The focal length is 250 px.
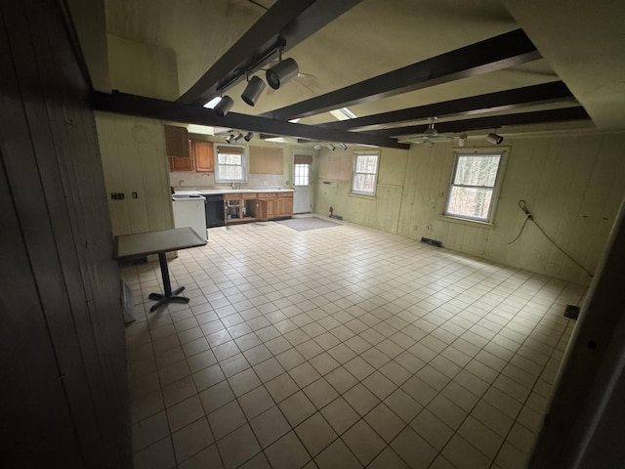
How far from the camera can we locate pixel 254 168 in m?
7.20

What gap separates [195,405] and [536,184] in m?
5.48

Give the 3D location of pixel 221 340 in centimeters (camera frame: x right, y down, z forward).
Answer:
(-85, 99, 232)

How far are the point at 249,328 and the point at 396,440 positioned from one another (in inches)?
60.2

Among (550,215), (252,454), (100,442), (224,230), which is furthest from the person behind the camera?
(224,230)

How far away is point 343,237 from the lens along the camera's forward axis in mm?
5828

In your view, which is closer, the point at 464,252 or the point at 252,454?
the point at 252,454

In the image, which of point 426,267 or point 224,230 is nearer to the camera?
point 426,267

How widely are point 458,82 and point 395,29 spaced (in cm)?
124

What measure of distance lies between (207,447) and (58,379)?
1.32 meters

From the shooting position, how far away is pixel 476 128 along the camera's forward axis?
3.76 m

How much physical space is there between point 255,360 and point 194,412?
0.56 m

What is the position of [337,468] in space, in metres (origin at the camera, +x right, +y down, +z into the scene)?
(0.14, 1.30, 1.38)

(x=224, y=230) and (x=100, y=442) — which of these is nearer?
(x=100, y=442)

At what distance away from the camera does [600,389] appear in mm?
363

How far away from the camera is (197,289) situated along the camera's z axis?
3.22 metres

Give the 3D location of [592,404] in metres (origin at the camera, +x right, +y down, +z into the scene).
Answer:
(0.42, 0.25, 0.37)

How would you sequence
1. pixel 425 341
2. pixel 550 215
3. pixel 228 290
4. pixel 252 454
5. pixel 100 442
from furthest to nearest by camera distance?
1. pixel 550 215
2. pixel 228 290
3. pixel 425 341
4. pixel 252 454
5. pixel 100 442

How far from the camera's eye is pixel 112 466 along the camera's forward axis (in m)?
0.91

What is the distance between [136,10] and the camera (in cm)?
238

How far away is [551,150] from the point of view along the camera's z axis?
395 centimetres

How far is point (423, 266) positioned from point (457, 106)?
253 centimetres

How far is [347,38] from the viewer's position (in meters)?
2.33
